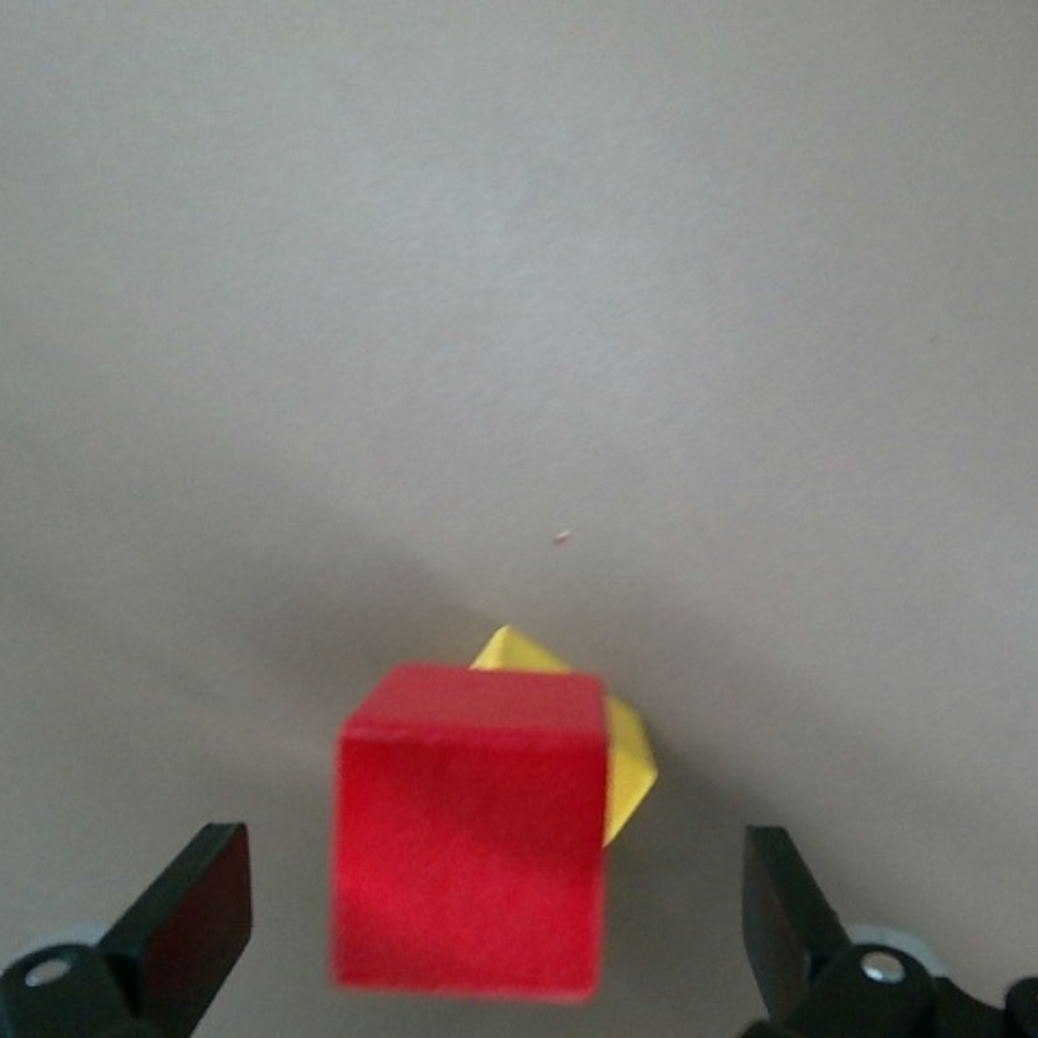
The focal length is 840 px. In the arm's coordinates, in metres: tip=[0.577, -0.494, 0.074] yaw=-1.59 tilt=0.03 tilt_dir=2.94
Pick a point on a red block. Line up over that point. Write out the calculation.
Red block: at (470, 805)
Going straight down, the gripper lands at: (499, 845)
Gap right in the picture: about -0.003 m
Gap up in the picture: about 0.017 m
Picture right, in the arm's axes = (cos(yaw), sin(yaw)) = (cos(-1.59), sin(-1.59)) = (-0.019, -1.000)
Picture up, in the arm's axes = (-sin(yaw), cos(yaw)) = (1.000, -0.019)
Move = gap right * picture right + gap up * picture up = -0.003 * (-0.019, -1.000) + 0.017 * (1.000, -0.019) = (0.017, 0.003) m
Target = tip + move = (0.577, -0.494) + (0.017, 0.003) = (0.594, -0.491) m
Distance to move = sqrt(0.017^2 + 0.003^2) = 0.017 m
Lined up to begin with (within 0.02 m)? 0.017 < 0.02, so yes
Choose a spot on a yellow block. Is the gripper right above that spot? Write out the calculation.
Yellow block: at (509, 649)
Going straight down, the gripper lands at: (499, 845)
Gap right in the picture: about -0.001 m
Gap up in the picture: about 0.021 m
Picture right, in the arm's axes = (cos(yaw), sin(yaw)) = (cos(-1.59), sin(-1.59)) = (-0.019, -1.000)
Picture up, in the arm's axes = (-sin(yaw), cos(yaw)) = (1.000, -0.019)
Move = gap right * picture right + gap up * picture up = -0.001 * (-0.019, -1.000) + 0.021 * (1.000, -0.019) = (0.021, 0.001) m
Target = tip + move = (0.577, -0.494) + (0.021, 0.001) = (0.598, -0.493) m
Distance to move = sqrt(0.021^2 + 0.001^2) = 0.021 m
Lined up (within 0.02 m)? 0.021 >= 0.02, so no
